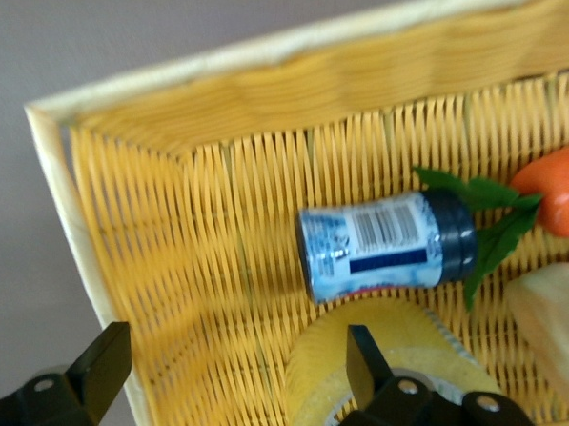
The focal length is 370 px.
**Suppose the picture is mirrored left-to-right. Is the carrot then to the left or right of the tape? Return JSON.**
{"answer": "left"}

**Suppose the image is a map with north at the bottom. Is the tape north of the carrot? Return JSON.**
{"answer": "yes"}

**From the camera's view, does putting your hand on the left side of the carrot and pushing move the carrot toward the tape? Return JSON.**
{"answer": "no"}

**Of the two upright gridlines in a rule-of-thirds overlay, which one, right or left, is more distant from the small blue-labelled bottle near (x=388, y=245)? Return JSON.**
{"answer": "left"}

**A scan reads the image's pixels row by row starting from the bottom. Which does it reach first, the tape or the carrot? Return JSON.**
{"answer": "the tape"}

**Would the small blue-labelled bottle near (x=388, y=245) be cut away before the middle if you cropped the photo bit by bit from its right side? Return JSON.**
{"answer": "yes"}

